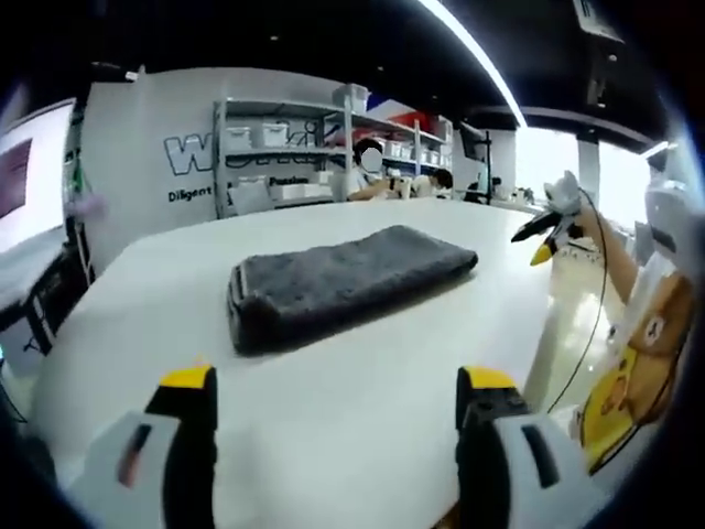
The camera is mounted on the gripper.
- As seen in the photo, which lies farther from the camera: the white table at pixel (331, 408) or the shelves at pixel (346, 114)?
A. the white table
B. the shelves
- B
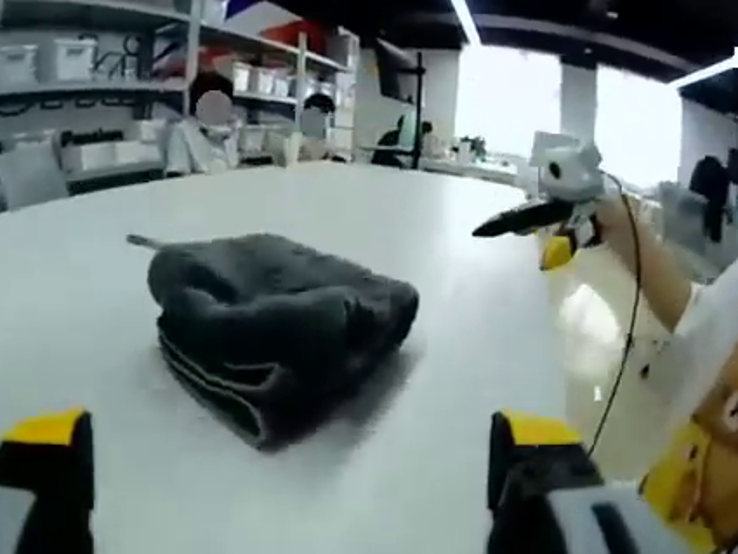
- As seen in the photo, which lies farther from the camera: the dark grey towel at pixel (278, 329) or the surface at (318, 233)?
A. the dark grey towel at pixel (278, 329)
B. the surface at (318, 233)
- B
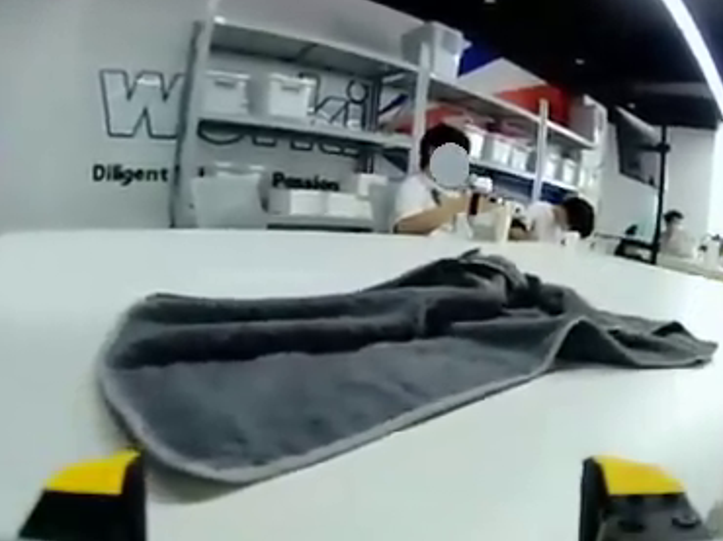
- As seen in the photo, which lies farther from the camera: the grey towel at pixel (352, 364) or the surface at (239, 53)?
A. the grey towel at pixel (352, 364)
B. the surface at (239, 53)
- B
